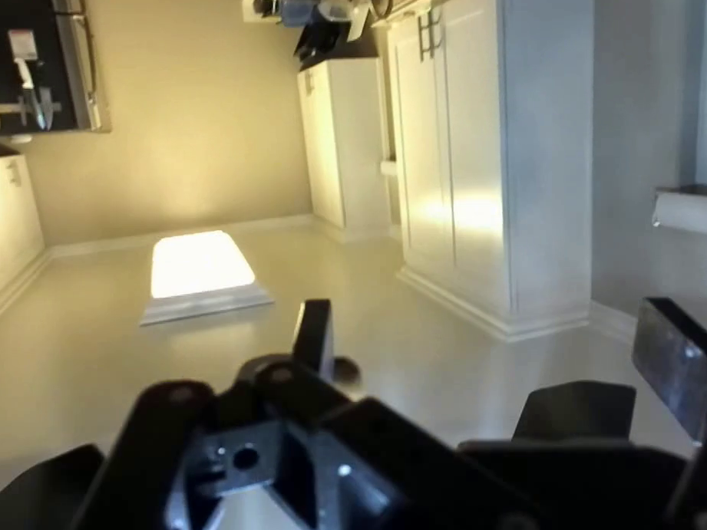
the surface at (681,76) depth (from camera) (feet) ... 5.1
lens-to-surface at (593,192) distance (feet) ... 6.4
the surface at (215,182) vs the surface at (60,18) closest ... surface at (60,18)
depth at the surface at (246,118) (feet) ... 13.1
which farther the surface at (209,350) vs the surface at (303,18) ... surface at (303,18)
